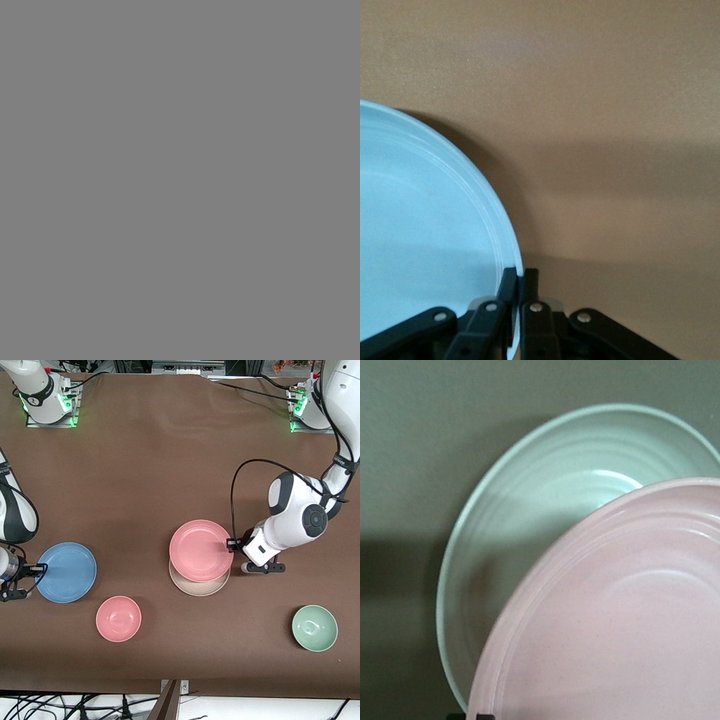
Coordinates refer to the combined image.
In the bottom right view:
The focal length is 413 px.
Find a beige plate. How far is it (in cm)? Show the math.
Location: (546, 504)
Endpoints: (435, 624), (675, 417)
Size in pixels = sqrt((675 - 435)^2 + (624 - 417)^2) = 317 px
True size: about 17.3 cm
Depth = focal length * true size / size in pixels = 413 * 17.3 / 317 = 22.5 cm
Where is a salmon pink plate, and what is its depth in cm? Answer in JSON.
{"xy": [662, 662], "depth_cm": 17.9}
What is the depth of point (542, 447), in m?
0.205
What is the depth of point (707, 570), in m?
0.173
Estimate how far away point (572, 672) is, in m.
0.167
